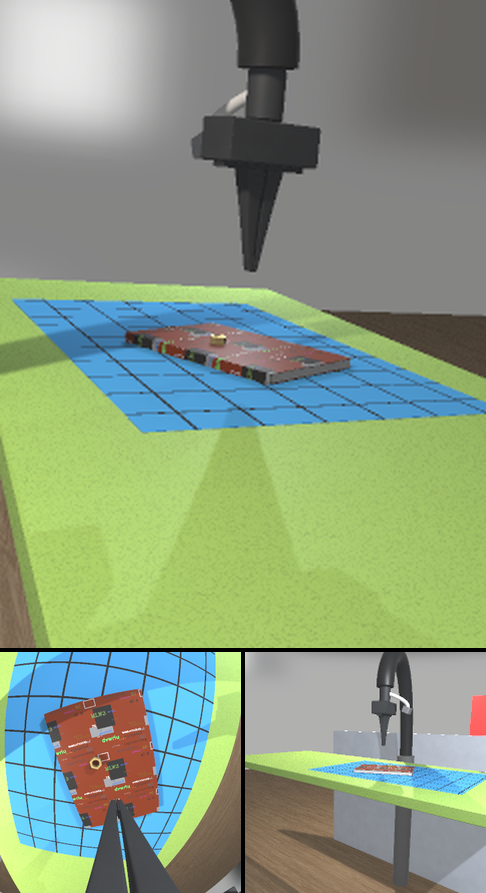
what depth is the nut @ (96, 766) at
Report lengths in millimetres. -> Around 206 millimeters.
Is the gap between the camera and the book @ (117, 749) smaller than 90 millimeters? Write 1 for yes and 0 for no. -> 0
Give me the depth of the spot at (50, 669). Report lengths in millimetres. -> Around 156 millimeters.
